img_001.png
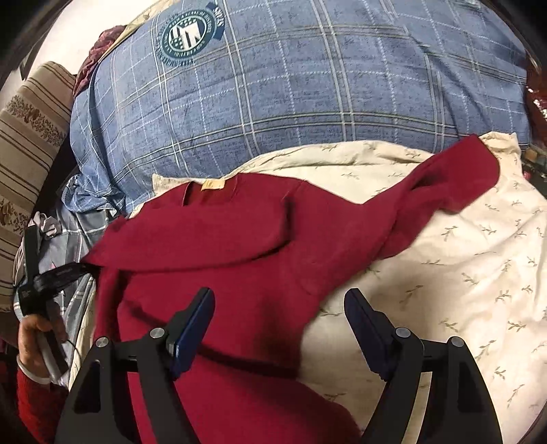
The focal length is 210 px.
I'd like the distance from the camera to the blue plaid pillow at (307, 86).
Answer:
25.4 cm
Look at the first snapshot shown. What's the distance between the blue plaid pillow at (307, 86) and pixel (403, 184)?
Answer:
20.8 cm
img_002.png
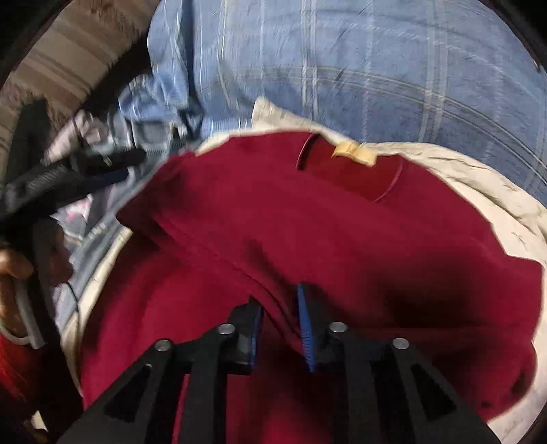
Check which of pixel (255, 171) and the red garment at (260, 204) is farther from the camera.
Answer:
pixel (255, 171)
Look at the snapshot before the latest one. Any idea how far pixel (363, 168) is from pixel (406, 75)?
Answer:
17.1 cm
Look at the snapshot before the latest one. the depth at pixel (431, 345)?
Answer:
6.2 cm
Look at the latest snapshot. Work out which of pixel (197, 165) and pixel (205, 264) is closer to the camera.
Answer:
pixel (205, 264)
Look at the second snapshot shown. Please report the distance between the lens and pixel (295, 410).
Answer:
8.4 cm
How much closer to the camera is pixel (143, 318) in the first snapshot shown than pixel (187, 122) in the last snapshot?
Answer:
16.5 cm
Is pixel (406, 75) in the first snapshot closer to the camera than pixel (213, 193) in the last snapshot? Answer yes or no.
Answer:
no
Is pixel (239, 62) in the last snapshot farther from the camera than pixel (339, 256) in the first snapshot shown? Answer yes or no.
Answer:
yes
